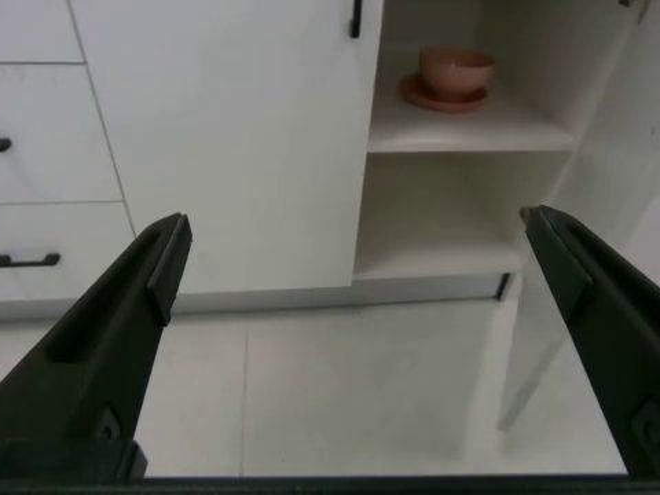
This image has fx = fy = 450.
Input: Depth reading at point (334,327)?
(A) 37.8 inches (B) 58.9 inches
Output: (A)
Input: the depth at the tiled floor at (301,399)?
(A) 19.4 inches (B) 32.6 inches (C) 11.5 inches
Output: (B)
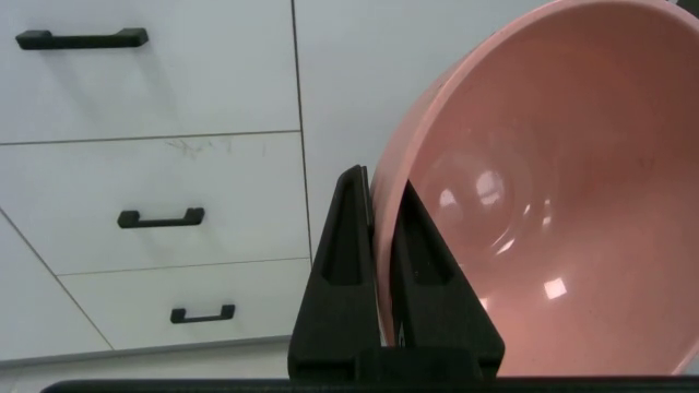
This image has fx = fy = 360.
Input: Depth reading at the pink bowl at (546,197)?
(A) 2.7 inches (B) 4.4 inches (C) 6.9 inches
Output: (C)
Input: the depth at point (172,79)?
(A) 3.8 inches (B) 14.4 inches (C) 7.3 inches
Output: (B)
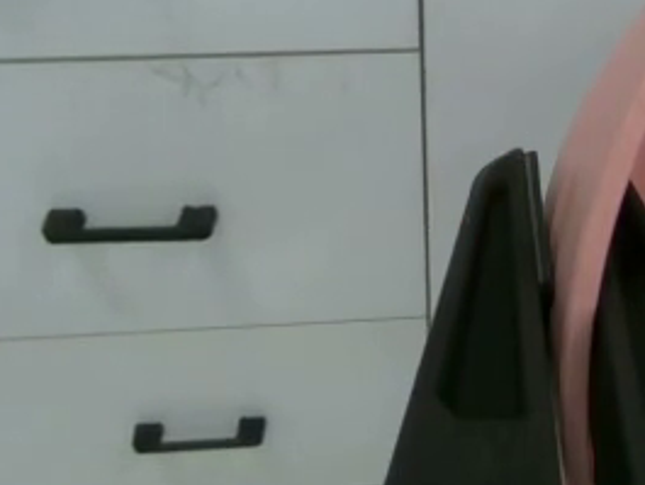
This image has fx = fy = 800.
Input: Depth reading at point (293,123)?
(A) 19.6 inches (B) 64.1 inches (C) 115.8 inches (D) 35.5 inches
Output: (A)
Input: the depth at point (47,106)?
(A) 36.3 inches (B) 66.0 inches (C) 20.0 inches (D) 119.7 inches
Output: (C)
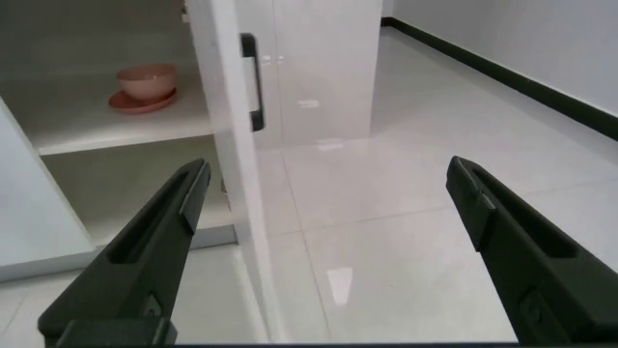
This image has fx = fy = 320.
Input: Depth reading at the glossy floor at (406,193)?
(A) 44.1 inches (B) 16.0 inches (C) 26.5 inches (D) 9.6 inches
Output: (A)
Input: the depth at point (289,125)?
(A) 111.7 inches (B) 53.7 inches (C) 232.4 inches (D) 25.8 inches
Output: (B)
